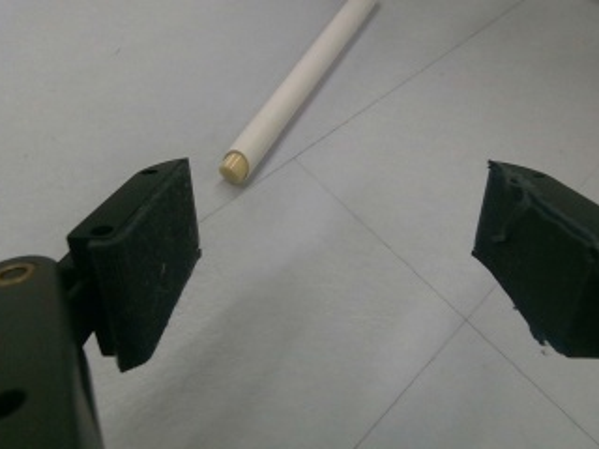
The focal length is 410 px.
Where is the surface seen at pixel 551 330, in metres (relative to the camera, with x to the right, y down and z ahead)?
(0.050, 0.021, 0.079)

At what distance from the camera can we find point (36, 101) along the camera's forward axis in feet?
0.573

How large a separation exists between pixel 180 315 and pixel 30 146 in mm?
96

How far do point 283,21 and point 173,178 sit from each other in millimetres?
152

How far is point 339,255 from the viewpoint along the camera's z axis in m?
0.151

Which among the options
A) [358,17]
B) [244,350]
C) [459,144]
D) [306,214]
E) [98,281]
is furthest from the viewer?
[358,17]

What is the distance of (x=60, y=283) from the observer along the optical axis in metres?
0.072

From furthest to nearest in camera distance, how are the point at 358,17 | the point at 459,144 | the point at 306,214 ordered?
the point at 358,17
the point at 459,144
the point at 306,214

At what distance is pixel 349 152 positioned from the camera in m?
0.175

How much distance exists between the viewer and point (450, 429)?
12.6cm

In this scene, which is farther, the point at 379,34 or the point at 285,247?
the point at 379,34

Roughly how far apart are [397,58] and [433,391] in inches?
6.23

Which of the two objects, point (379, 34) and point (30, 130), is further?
point (379, 34)

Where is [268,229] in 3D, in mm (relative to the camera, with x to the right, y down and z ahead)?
(-12, 2, 155)

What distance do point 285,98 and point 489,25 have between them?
13.7 cm

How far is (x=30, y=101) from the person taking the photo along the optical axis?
17.4 centimetres

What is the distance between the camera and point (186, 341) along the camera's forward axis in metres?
0.132

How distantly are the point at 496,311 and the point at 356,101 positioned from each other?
10.9 cm

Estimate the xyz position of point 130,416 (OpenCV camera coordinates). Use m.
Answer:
(-0.050, 0.057, 0.121)

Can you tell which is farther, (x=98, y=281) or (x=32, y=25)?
(x=32, y=25)

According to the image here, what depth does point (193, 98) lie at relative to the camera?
182 mm

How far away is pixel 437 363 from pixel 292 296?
2.11 inches

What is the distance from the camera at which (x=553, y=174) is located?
0.583ft
